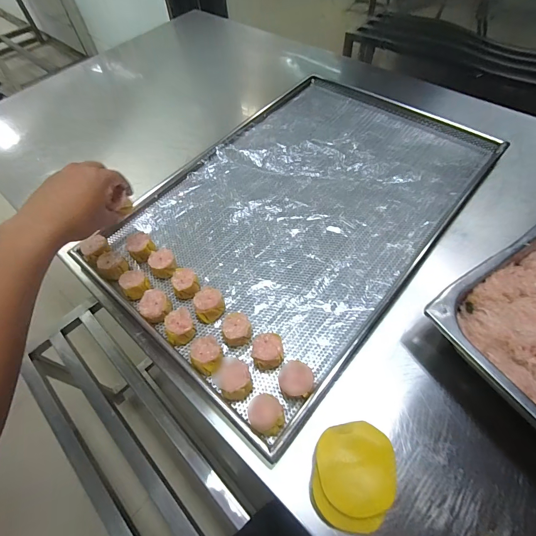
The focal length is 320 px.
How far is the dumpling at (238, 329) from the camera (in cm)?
40.5
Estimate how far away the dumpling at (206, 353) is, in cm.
38.8
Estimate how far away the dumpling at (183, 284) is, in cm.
45.0
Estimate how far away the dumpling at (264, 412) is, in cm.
34.6
